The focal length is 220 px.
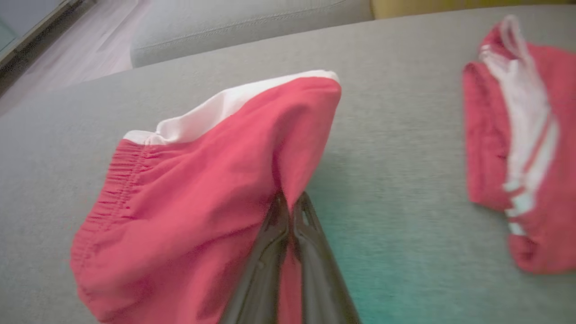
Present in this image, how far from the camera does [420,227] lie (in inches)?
5.29

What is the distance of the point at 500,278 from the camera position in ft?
0.38

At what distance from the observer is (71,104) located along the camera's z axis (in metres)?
0.32

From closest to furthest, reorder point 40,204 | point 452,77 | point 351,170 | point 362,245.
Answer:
point 362,245 → point 351,170 → point 452,77 → point 40,204

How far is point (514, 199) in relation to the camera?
114 millimetres

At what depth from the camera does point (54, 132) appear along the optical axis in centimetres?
27.7

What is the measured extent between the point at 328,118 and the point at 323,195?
0.07 metres

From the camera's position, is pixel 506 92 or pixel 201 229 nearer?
pixel 201 229

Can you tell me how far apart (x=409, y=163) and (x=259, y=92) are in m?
0.11

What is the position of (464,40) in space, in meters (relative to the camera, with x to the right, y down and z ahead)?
(0.179, -0.142, 0.217)

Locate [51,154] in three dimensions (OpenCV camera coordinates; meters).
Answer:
(-0.282, -0.030, 0.251)

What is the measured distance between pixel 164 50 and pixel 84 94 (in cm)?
21.1

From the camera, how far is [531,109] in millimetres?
132

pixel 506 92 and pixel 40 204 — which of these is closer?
pixel 506 92

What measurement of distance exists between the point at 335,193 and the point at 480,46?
0.19m

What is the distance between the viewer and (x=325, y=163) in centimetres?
16.7

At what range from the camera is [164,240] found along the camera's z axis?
96mm

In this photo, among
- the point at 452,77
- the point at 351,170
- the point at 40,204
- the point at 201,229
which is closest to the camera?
the point at 201,229

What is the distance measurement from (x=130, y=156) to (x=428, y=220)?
18.2 centimetres

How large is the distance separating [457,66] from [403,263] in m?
0.19

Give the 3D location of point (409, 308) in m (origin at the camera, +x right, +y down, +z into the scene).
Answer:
(0.065, 0.070, 0.118)

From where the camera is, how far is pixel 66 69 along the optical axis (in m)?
1.40

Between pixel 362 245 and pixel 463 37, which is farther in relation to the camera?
pixel 463 37
